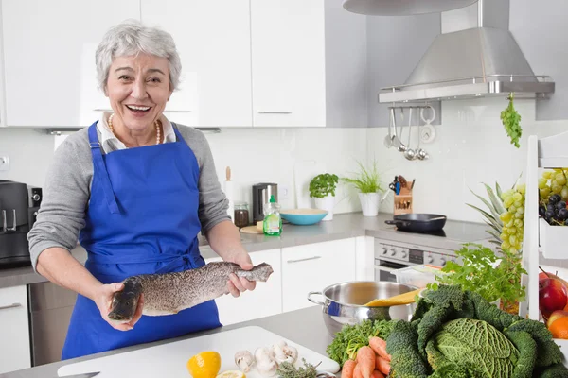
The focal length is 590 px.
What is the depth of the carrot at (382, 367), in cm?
125.1
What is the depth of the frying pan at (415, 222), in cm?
343.0
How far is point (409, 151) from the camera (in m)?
4.01
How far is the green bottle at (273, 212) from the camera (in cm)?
336.7
